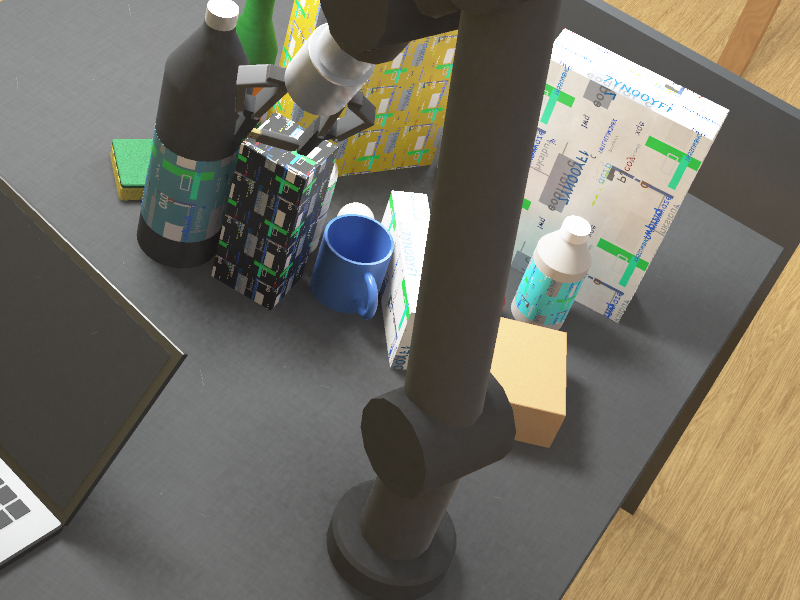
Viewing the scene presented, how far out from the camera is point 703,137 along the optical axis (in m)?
1.53

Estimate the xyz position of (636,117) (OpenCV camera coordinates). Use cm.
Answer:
(24.1, -18.6, 155.4)

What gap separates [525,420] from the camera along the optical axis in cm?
154.8

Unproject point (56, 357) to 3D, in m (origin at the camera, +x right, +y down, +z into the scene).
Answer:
(-0.308, 0.052, 1.369)

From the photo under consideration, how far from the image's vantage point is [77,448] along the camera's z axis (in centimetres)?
135.6

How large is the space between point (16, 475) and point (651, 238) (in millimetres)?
703

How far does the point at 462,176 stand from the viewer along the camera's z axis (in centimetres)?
112.5

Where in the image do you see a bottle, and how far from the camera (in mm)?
(554, 275), 1623 mm

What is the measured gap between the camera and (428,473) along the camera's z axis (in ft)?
4.12

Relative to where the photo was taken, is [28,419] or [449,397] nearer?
[449,397]

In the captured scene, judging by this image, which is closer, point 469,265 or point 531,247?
point 469,265

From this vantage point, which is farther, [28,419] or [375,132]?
[375,132]

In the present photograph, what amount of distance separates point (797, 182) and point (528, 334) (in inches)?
21.35

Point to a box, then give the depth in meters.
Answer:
(612, 164), 1.601 meters

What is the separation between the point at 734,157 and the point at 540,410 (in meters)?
0.61

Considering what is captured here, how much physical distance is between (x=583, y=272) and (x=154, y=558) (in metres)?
0.55

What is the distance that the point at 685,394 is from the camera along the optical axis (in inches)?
66.04

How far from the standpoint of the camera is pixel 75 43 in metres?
1.83

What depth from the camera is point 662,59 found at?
1952mm
